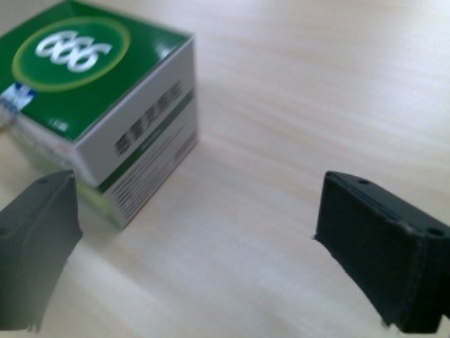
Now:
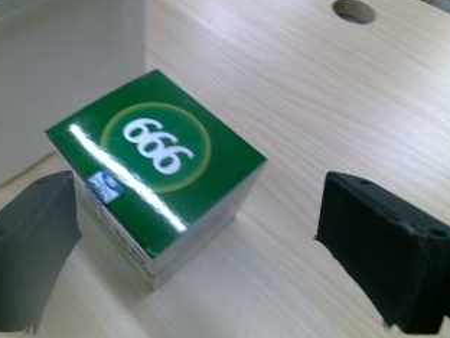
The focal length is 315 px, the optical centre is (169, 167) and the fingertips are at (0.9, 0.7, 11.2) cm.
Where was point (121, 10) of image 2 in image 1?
out of view
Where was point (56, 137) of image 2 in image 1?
out of view
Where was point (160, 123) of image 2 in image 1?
[76, 31]
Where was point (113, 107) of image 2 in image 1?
[25, 34]
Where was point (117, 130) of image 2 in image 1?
[30, 51]
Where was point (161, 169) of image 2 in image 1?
[76, 67]
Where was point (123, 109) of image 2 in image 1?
[35, 32]
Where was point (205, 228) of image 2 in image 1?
[147, 129]
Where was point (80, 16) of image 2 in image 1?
out of view
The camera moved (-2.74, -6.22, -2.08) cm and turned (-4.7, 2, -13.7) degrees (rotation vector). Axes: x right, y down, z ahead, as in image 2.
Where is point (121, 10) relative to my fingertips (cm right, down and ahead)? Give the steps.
In image 1: out of view, so can't triangulate
Estimated depth ≈ 18.6 cm
Right of the camera = (x − centre x) × depth / focal length = (121 − 169) × 18.6 / 315 = -2.8 cm
Down from the camera = (y − centre y) × depth / focal length = (10 − 167) × 18.6 / 315 = -9.3 cm
Offset = (right, down, depth) − fingertips = (-2.8, -9.3, 18.6) − (0.9, 0.7, 11.2) = (-3.7, -10.0, 7.4) cm
Between the fingers? no
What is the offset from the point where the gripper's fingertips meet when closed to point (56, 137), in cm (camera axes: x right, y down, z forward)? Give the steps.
In image 1: out of view, so can't triangulate
Estimated depth ≈ 15.5 cm
Right of the camera = (x − centre x) × depth / focal length = (56 − 169) × 15.5 / 315 = -5.6 cm
Down from the camera = (y − centre y) × depth / focal length = (137 − 167) × 15.5 / 315 = -1.5 cm
Offset = (right, down, depth) − fingertips = (-5.6, -1.5, 15.5) − (0.9, 0.7, 11.2) = (-6.5, -2.2, 4.3) cm
Between the fingers? no
